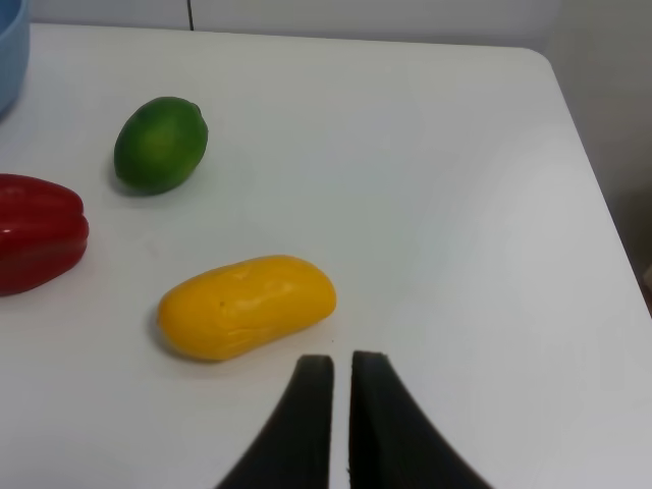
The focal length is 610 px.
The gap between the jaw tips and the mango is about 25.6 cm.
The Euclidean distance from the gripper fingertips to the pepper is 33.0 cm.
